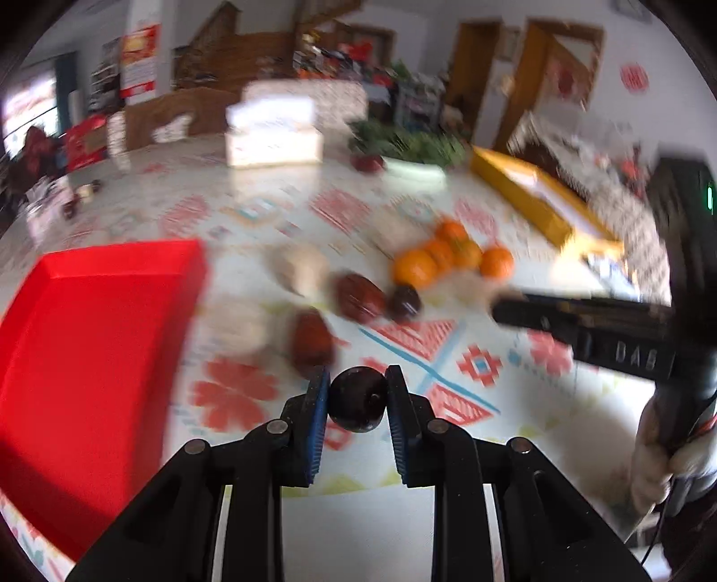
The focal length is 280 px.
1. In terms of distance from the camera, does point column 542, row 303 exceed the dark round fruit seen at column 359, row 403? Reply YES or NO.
YES
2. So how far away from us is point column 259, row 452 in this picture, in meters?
0.062 m
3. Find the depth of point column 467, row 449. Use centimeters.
6.2 cm
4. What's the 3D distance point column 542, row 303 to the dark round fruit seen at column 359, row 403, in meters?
0.111 m
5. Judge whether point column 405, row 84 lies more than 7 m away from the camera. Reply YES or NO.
NO
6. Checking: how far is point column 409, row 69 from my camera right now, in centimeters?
331.7 cm
